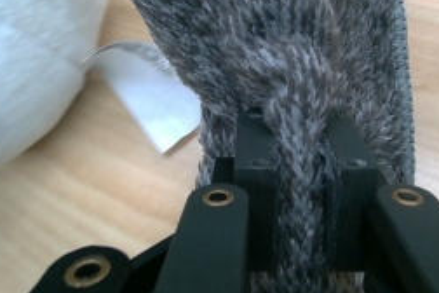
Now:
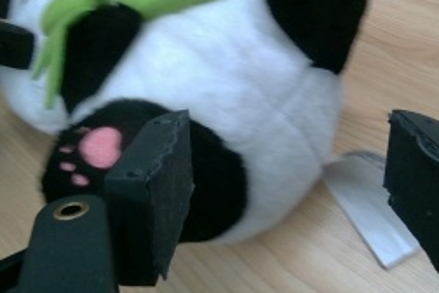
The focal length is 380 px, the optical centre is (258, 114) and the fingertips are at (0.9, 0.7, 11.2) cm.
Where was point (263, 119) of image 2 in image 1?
out of view
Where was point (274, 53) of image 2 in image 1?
out of view
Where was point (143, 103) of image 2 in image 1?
out of view
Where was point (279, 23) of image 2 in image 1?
out of view
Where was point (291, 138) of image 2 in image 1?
[8, 39]
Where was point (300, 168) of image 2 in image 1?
[34, 70]
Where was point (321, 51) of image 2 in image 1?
out of view
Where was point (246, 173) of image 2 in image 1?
out of view
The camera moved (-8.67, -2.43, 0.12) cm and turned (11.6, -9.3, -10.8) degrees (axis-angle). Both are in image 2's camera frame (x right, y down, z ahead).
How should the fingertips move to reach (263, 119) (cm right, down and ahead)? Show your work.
Same point in image 1: out of view, so can't triangulate
Estimated depth ≈ 16.3 cm
Right of the camera = (x - centre x) · depth / focal length = (263 - 258) · 16.3 / 380 = 0.2 cm
Down from the camera = (y - centre y) · depth / focal length = (119 - 114) · 16.3 / 380 = 0.2 cm
Offset = (right, down, depth) - fingertips = (0.2, 0.2, 16.3) - (0.9, 0.7, 11.2) = (-0.7, -0.5, 5.1) cm
Between the fingers? no
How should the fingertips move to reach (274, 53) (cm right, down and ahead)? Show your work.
Same point in image 1: out of view, so can't triangulate
Estimated depth ≈ 16.7 cm
Right of the camera = (x - centre x) · depth / focal length = (274 - 258) · 16.7 / 380 = 0.7 cm
Down from the camera = (y - centre y) · depth / focal length = (53 - 114) · 16.7 / 380 = -2.7 cm
Offset = (right, down, depth) - fingertips = (0.7, -2.7, 16.7) - (0.9, 0.7, 11.2) = (-0.2, -3.4, 5.5) cm
Between the fingers? no
